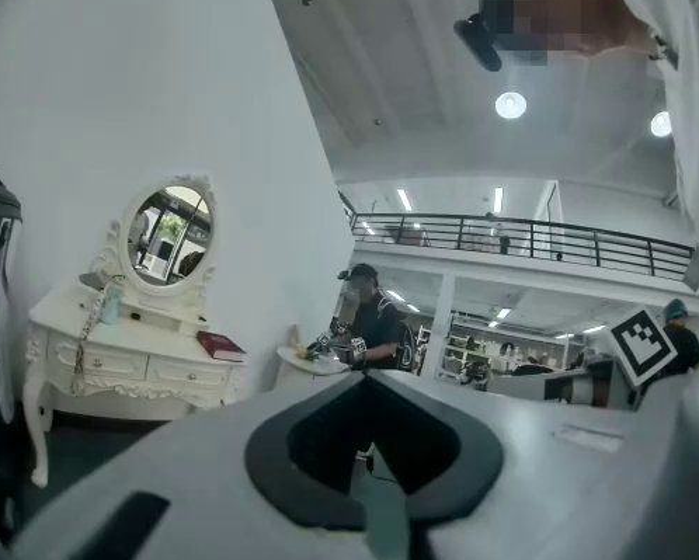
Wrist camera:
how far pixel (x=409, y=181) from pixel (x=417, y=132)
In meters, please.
I get 1.341 m.
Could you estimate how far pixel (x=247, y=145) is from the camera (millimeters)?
1241 mm.
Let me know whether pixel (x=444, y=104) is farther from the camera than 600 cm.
no
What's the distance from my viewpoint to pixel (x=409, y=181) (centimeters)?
542.1 cm.
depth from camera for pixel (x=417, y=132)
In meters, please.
I'd estimate 4.558 m.
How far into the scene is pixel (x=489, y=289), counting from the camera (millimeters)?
About 4153 mm from the camera.
